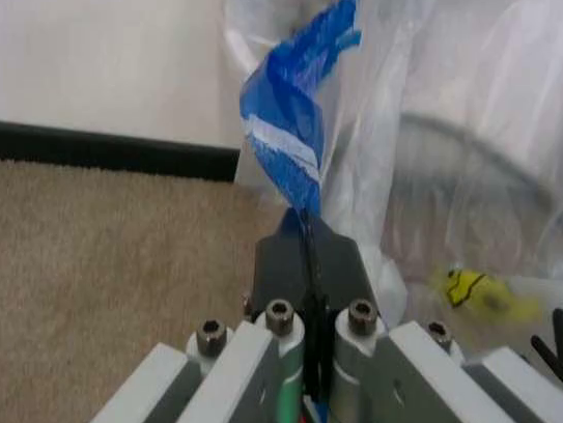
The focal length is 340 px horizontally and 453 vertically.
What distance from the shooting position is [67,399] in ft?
1.135

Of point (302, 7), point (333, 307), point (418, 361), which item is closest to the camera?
point (418, 361)

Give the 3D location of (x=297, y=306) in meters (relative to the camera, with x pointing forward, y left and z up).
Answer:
(0.095, -0.004, -0.020)

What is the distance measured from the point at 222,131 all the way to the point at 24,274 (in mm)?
295

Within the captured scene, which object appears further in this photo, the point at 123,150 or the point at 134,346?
the point at 123,150

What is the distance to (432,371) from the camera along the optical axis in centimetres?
6.7

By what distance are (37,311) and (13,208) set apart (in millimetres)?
131

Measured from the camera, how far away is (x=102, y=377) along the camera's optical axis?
366 mm

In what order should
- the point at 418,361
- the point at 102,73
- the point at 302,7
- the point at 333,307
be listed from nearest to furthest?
the point at 418,361
the point at 333,307
the point at 302,7
the point at 102,73

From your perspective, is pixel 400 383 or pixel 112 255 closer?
pixel 400 383

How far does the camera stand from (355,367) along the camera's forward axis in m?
0.086

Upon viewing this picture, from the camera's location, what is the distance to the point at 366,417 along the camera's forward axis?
3.57 inches

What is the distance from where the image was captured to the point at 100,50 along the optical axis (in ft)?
1.360

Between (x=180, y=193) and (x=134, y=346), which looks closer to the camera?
(x=134, y=346)

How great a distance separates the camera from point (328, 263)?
0.359ft

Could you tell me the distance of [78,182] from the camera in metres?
0.487

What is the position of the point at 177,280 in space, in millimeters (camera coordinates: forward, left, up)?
(453, 141, -71)

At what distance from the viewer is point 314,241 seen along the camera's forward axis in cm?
12.1

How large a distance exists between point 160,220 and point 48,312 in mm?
166

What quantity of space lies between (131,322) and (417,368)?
1.343ft

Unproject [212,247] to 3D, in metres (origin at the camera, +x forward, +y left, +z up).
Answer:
(0.496, 0.103, -0.040)

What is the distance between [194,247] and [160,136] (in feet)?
0.444

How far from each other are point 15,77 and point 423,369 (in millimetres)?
529
